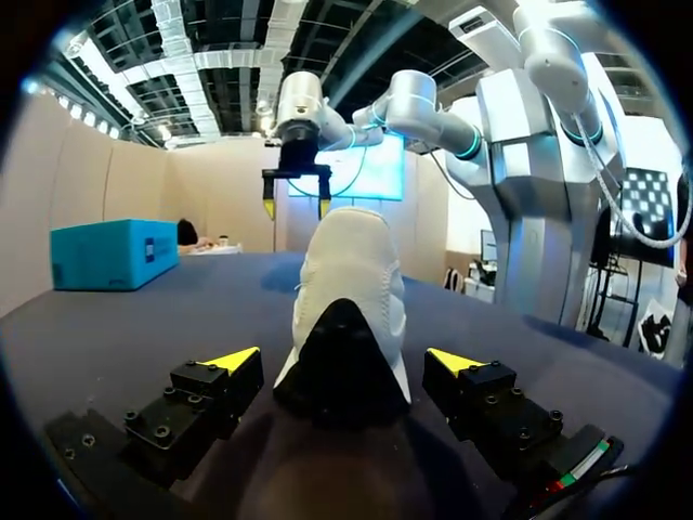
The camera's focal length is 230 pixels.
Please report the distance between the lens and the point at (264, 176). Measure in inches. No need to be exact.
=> about 15 in
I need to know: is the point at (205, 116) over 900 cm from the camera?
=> nope
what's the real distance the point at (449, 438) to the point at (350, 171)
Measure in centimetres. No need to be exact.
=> about 206 cm
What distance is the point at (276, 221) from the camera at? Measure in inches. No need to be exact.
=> about 86 in
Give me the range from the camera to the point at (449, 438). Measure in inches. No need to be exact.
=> about 4 in
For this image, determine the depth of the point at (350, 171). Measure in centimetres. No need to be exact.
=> about 193 cm
